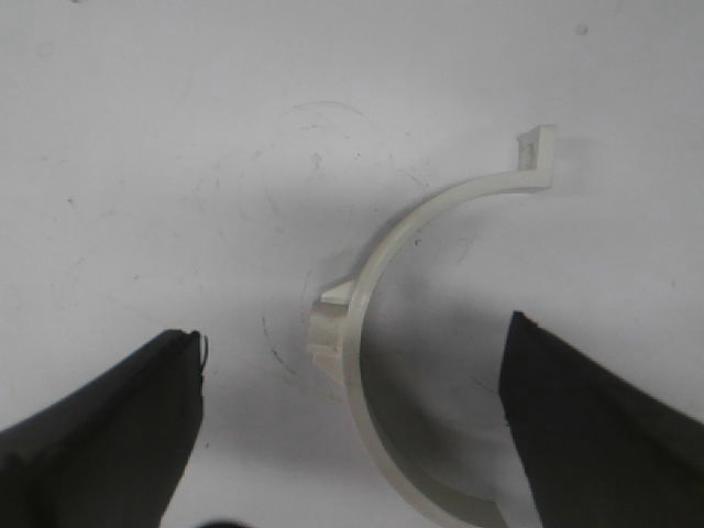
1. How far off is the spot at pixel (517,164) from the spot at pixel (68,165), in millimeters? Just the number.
161
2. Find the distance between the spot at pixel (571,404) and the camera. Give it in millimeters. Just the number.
91
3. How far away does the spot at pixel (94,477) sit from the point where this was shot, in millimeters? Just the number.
72
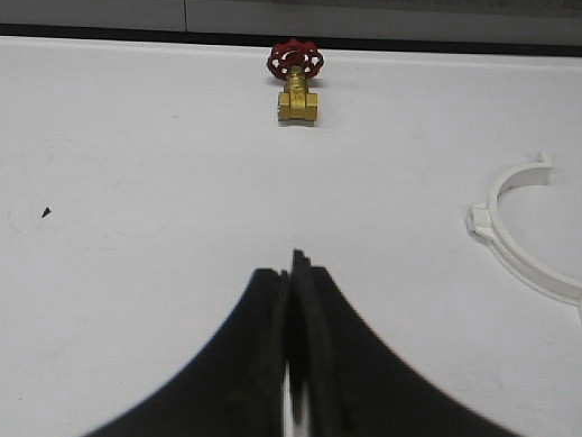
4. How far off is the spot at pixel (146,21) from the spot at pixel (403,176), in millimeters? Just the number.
301
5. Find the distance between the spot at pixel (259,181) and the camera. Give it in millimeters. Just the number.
435
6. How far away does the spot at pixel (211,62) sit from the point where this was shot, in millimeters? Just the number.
535
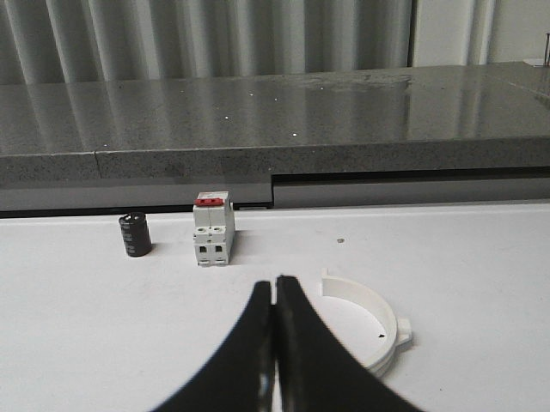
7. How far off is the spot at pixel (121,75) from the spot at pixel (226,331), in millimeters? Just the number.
923
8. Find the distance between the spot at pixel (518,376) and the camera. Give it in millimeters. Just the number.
321
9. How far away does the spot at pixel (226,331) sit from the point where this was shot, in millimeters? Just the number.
382
